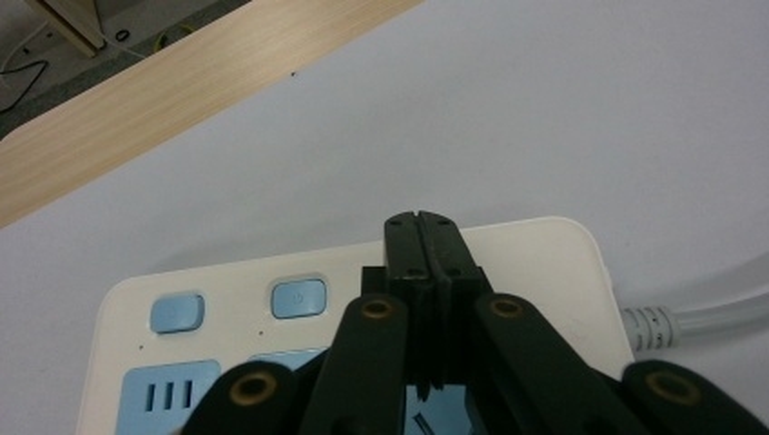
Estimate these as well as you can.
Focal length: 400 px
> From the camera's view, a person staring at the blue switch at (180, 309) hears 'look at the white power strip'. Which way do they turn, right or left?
right
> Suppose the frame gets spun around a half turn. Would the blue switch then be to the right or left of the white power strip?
right
